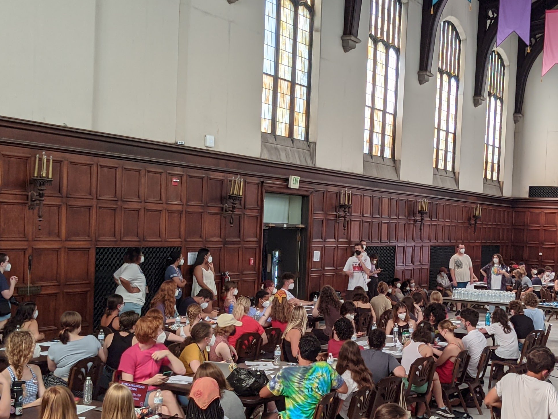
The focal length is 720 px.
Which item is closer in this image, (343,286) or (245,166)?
(245,166)

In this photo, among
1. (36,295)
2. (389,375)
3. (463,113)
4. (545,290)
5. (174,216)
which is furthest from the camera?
(463,113)

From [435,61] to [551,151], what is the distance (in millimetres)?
8214

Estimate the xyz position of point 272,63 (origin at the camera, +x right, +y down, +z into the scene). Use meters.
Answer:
(-0.11, -3.00, 15.04)

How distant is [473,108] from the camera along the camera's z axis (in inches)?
935

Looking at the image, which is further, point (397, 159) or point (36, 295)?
point (397, 159)

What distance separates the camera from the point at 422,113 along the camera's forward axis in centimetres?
2071

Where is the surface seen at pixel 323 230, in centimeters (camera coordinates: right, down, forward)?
(103, 50, 1662)

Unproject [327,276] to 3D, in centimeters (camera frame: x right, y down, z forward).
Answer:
(116, 158, 1692)

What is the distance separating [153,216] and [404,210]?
387 inches

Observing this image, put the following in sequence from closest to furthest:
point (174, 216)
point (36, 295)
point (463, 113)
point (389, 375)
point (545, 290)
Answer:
1. point (389, 375)
2. point (36, 295)
3. point (174, 216)
4. point (545, 290)
5. point (463, 113)

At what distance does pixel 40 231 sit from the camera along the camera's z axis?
33.7 feet

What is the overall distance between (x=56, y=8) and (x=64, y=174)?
2.32 metres

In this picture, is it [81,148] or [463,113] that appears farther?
[463,113]

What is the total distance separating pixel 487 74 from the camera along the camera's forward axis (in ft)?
79.0

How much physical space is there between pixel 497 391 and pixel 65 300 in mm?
6834

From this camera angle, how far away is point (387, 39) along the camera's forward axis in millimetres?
18923

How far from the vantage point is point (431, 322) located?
9.73m

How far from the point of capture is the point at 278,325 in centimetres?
964

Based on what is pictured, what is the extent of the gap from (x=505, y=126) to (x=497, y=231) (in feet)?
12.8

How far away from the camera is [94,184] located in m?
11.1

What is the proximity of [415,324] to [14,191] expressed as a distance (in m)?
5.95

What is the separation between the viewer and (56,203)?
1051 cm
